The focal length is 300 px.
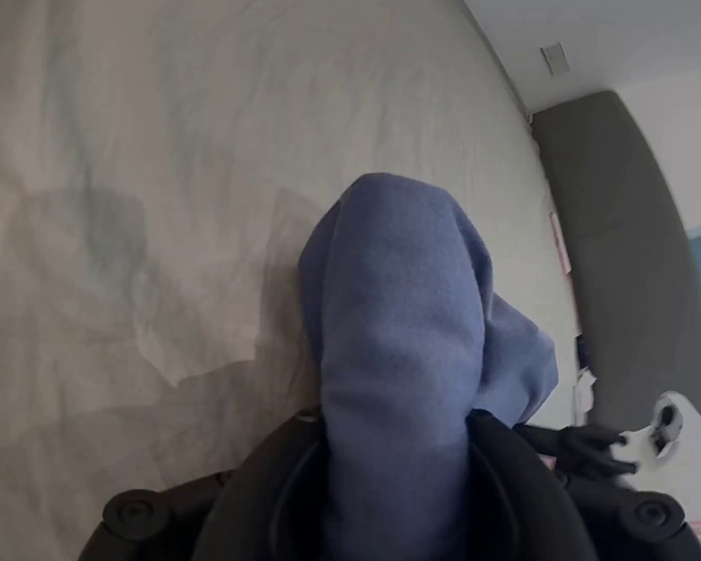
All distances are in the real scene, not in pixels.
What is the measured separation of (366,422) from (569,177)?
132.7 centimetres

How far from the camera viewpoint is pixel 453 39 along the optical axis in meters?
0.385

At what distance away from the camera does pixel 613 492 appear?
0.099m

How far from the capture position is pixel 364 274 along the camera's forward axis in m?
0.089

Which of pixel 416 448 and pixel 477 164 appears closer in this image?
pixel 416 448

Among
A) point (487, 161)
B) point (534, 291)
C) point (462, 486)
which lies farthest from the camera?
point (534, 291)

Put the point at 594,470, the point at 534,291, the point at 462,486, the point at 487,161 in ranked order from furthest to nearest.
the point at 534,291 > the point at 487,161 > the point at 594,470 > the point at 462,486

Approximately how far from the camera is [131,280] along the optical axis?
0.074 m

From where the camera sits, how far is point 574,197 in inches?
36.21

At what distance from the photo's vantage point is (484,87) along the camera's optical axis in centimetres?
45.0

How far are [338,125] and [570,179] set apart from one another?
1252 millimetres

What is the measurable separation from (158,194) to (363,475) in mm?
102

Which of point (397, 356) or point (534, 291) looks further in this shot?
point (534, 291)

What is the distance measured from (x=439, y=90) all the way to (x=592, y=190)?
1057 millimetres

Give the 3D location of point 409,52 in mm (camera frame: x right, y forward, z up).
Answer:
(48, 225, 217)

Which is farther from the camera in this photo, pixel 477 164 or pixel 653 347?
pixel 653 347

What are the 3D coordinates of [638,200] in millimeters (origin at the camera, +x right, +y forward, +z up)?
(1045, 713, 297)

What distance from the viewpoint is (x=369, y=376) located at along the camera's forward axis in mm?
79

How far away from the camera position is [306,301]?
0.112 meters

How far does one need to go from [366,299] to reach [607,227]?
1.181 meters

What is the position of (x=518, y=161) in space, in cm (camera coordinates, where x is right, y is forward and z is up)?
(33.5, 50.7, 24.4)

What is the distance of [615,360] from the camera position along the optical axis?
26.93 inches

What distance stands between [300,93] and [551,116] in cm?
151.5
